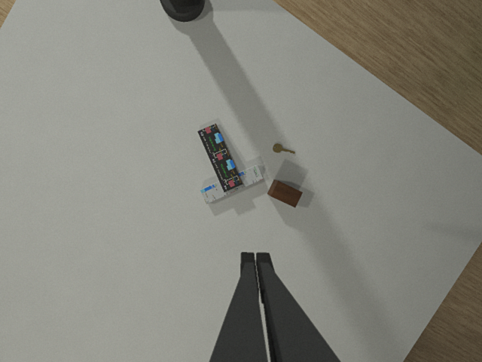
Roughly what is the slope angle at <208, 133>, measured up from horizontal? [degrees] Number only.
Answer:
8
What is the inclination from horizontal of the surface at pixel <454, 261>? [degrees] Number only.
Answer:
0
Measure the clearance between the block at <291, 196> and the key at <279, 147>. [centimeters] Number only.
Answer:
6.0
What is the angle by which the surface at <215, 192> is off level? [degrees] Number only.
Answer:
0
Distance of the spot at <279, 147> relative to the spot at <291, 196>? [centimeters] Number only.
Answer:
11.2
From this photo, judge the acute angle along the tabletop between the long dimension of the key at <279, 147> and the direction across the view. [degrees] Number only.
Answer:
14
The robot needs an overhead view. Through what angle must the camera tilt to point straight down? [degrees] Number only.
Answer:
7
